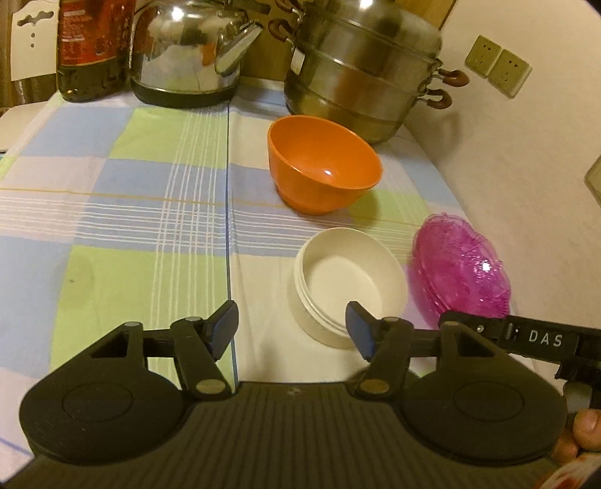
Input: Of the white bowls seen at (x=348, y=286) and the surface at (x=311, y=377), which is a longer way from the camera?
Output: The white bowls seen at (x=348, y=286)
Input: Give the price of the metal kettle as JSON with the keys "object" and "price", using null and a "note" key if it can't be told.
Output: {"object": "metal kettle", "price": null, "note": "The price can't be told from the photo."}
Input: Tell me the distance between the white bowls seen at (x=348, y=286) and the counter seen at (x=150, y=211).
Output: 24.4 cm
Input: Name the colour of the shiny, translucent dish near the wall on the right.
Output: Bright pink or magenta
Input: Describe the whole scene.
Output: A table covered with a checked cloth holds several bowls, with a metal kettle, a large metal pot and a dark bottle at the back. A pale wall with outlets is on the right. A black gripper fills the bottom of the view, and part of a person's hand shows at the lower right.
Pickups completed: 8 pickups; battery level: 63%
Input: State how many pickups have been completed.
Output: 8 pickups have been completed.
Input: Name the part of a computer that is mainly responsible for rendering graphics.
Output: The GPU (graphics processing unit)
